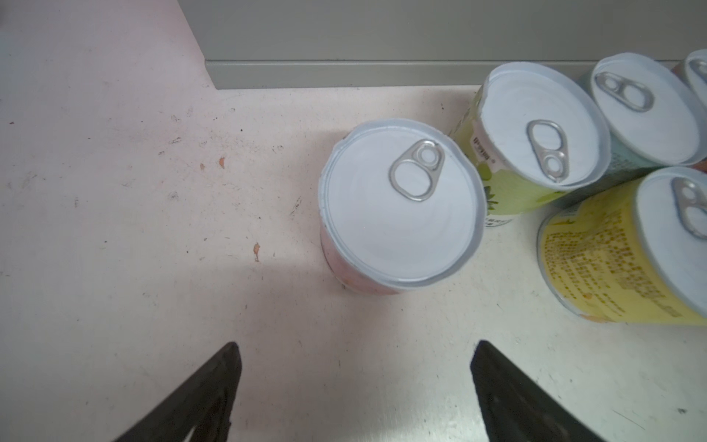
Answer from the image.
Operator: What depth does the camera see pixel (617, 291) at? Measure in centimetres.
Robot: 13.0 centimetres.
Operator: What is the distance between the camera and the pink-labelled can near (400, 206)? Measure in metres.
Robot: 0.108 metres.
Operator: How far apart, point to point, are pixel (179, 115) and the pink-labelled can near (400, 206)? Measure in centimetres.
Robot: 17.1 centimetres.
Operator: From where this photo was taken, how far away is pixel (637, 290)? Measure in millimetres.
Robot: 121 millimetres.
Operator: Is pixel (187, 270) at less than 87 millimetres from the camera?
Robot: Nope.
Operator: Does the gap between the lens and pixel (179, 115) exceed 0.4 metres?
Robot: Nope.
